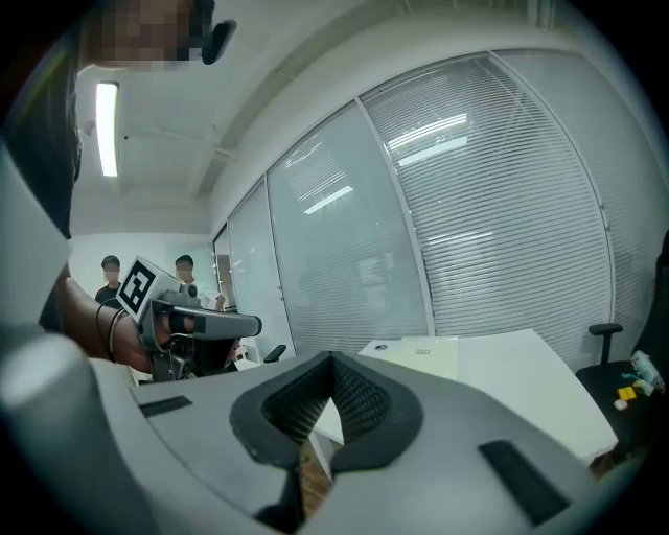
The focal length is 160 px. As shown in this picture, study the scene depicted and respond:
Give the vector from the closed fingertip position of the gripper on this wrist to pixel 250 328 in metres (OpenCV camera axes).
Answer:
(-0.090, 0.014, 0.055)

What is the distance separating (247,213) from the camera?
5.253ft

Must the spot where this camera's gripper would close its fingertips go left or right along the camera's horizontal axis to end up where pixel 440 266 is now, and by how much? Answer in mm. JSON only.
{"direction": "right", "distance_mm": 493}

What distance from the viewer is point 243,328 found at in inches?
6.14

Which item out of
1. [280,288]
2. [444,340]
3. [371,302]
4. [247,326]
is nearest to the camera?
[247,326]

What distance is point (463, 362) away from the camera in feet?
1.29

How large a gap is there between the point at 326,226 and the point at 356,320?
0.62m

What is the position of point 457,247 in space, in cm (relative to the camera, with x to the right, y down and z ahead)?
(54.7, -10.3, 60.3)

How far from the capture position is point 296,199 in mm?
1147

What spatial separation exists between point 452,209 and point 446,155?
28.4cm

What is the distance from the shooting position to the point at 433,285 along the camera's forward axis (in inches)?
26.52

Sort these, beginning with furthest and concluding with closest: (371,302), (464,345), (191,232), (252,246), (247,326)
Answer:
(191,232) → (252,246) → (371,302) → (464,345) → (247,326)

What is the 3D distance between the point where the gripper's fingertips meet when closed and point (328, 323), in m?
0.98

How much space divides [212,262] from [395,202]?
2.91 m

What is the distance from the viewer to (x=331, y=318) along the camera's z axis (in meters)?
1.02

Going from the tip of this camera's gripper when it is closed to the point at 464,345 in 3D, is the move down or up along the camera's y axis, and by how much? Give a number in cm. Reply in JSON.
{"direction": "down", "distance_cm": 24.2}

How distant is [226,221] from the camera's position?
1.93 metres

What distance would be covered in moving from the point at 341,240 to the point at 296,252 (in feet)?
1.31

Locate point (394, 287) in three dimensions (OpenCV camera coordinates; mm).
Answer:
(308, 93, 791)

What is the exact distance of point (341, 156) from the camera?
2.967ft

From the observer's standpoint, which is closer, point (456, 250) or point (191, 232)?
point (456, 250)

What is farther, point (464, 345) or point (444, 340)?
point (444, 340)

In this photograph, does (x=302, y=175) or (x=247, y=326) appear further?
(x=302, y=175)

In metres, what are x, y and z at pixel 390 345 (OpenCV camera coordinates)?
(0.263, 0.361, 0.692)

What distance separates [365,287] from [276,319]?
932 millimetres

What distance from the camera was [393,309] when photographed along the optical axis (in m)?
0.80

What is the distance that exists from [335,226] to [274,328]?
1.10m
